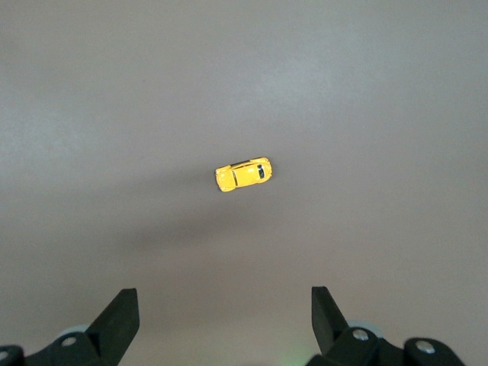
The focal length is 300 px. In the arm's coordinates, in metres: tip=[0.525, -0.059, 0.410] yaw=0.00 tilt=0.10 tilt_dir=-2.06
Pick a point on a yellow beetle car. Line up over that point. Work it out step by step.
Yellow beetle car: at (252, 171)
Spot straight below the gripper: (247, 173)
Gap right in the image ≈ 0.009 m
Gap up in the image ≈ 0.003 m
Image right, in the arm's axes = (cos(yaw), sin(yaw)) = (cos(0.00), sin(0.00)) = (1.000, 0.000)
Image up, in the arm's axes = (-sin(yaw), cos(yaw)) = (0.000, 1.000)
Move = gap right × image right + gap up × image up = 0.009 × (1.000, 0.000) + 0.003 × (0.000, 1.000) = (0.009, 0.003) m
New position = tip + move = (0.525, -0.059) + (0.009, 0.003) = (0.534, -0.056) m
Distance to move = √(0.009² + 0.003²) = 0.009 m
Lined up before the move (within 0.02 m)? 0.009 < 0.02, so yes
